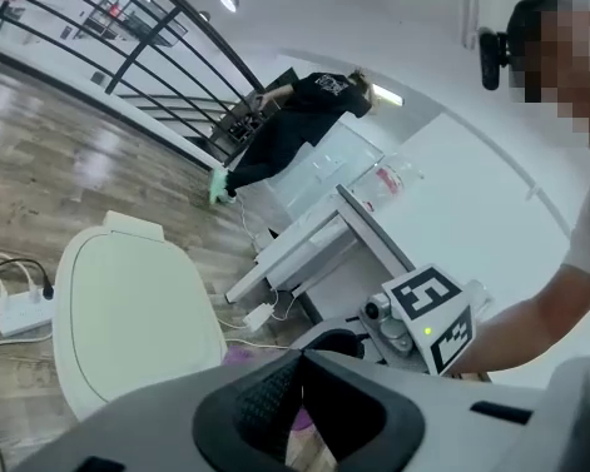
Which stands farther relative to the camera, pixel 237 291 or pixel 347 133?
pixel 347 133

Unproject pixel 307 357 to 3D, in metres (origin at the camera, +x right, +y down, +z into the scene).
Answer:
(0.007, 0.068, 0.093)

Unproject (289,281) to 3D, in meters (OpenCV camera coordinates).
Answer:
(-0.037, 0.323, 1.335)

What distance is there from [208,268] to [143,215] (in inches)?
16.69

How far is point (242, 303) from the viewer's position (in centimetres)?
95.7

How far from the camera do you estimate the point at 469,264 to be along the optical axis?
1009 millimetres

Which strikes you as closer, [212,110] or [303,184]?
[212,110]

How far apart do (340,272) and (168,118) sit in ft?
11.028

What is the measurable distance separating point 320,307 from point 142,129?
83.65 inches

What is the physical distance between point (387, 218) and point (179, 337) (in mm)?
1368

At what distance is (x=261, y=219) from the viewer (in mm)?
2279

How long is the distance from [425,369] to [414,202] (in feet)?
4.590

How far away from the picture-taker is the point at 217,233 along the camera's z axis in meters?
1.270

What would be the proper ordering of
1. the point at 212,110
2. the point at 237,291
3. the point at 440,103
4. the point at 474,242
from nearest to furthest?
the point at 237,291 → the point at 474,242 → the point at 440,103 → the point at 212,110

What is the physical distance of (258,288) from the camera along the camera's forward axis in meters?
1.193

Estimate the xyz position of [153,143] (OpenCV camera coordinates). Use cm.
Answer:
(-120.1, -82.2, 135.7)

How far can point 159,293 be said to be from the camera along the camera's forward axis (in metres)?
0.218

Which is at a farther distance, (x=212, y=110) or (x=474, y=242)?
(x=212, y=110)

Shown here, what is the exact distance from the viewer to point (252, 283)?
2.782 ft

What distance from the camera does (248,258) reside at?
4.499 ft

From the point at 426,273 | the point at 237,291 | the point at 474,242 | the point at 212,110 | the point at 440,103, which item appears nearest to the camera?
the point at 426,273

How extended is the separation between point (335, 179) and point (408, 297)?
4.083 m

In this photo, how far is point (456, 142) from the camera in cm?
124.4
